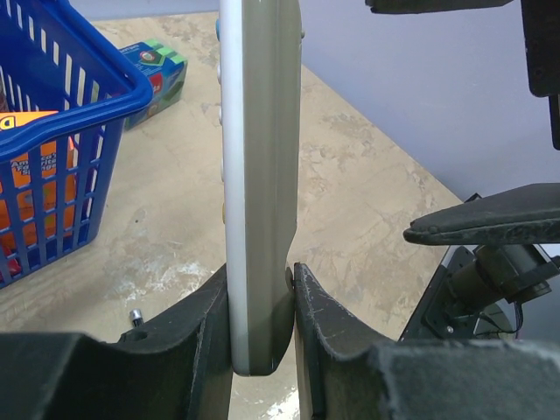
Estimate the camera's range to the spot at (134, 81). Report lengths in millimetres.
227 mm

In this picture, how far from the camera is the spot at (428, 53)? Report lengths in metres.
0.658 m

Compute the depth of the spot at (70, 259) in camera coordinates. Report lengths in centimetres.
34.2 cm

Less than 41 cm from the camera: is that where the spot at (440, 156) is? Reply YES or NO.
NO

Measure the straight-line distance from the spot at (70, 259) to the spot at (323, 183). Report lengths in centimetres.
37.1 cm

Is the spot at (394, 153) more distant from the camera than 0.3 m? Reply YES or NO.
YES

